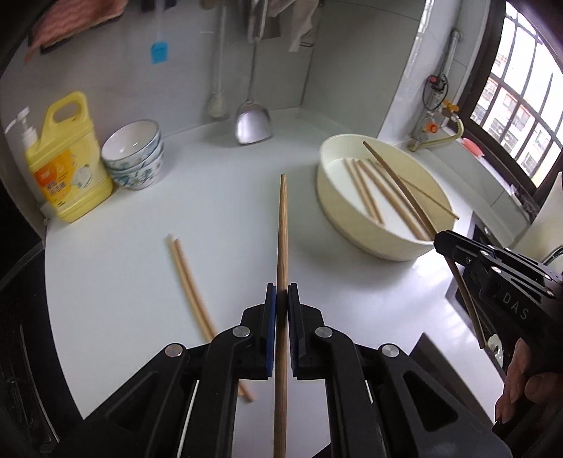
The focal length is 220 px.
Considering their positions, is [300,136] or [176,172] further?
[300,136]

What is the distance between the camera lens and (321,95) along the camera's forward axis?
51.6 centimetres

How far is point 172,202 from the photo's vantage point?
1.100 feet

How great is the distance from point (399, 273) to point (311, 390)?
0.756 feet

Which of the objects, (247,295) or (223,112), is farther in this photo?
(223,112)

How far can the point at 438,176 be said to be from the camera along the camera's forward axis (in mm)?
571

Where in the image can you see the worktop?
(123, 282)

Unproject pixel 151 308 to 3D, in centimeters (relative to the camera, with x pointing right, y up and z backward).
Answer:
(-16.6, -9.3, -22.9)

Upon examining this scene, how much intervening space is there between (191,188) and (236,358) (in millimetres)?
353

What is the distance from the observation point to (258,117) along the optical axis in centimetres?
42.2

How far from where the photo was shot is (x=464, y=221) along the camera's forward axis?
0.45 meters

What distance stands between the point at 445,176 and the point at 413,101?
0.968 ft

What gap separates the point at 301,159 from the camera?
46.2 centimetres

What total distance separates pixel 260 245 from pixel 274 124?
0.41m

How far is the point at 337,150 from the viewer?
416 millimetres

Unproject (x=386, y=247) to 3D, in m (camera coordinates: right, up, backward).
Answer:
(0.152, -0.017, -0.284)

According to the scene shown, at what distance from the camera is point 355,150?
1.443ft
